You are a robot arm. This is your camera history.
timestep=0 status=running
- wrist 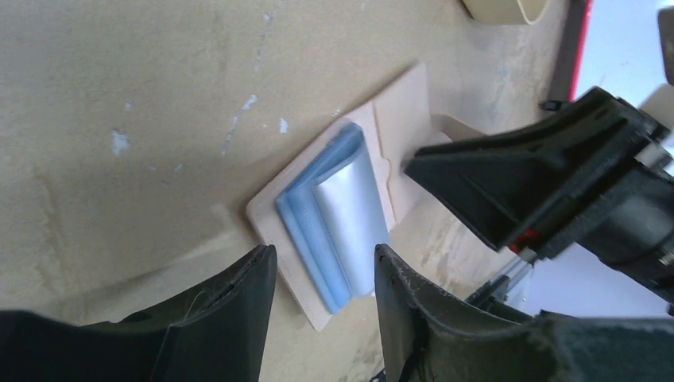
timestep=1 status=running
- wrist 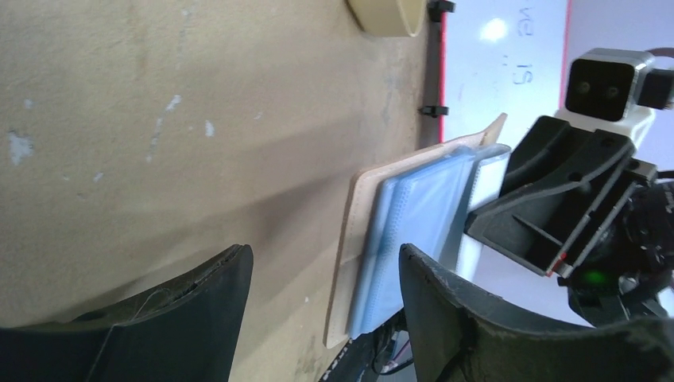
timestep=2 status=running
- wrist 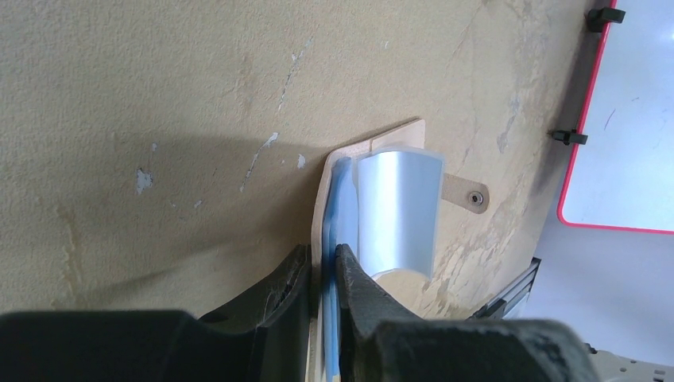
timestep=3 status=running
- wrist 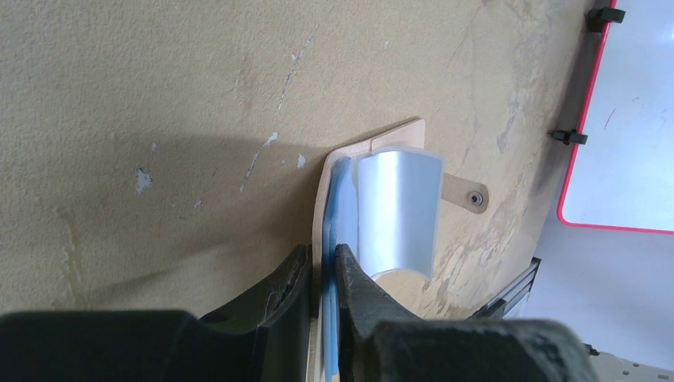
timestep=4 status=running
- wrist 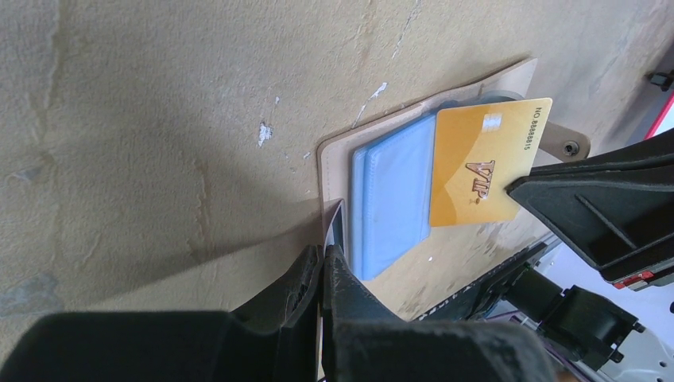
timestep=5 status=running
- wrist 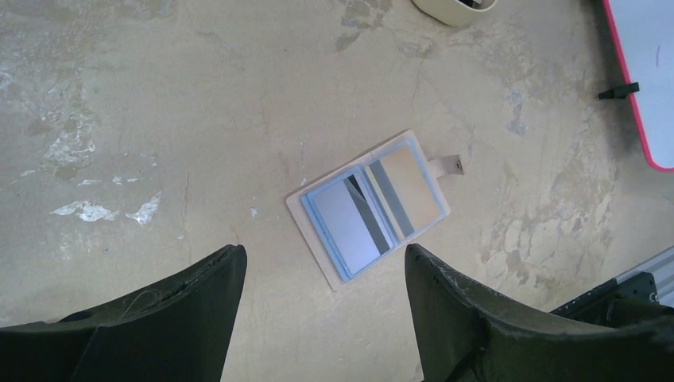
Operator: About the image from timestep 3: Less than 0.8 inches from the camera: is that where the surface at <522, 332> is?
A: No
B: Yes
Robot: A
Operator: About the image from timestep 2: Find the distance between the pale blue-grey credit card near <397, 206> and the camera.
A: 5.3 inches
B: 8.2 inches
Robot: B
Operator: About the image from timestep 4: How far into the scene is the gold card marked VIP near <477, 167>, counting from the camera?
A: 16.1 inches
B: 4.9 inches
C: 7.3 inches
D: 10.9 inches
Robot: C
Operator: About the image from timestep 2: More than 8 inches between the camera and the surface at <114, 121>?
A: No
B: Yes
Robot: A
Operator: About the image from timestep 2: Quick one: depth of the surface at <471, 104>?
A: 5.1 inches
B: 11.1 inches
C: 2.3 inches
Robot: B
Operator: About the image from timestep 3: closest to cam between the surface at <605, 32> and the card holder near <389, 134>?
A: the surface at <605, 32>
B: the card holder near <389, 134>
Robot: B
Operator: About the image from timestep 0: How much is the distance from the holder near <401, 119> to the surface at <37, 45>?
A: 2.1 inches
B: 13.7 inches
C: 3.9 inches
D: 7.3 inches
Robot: D
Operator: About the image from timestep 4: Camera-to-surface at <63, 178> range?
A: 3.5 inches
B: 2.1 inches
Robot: A
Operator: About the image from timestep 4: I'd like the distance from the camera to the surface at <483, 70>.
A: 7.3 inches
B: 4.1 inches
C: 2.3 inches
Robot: A
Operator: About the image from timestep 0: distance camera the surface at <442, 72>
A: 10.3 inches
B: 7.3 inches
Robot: A
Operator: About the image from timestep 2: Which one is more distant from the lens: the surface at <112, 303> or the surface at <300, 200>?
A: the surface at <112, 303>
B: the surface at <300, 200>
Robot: B
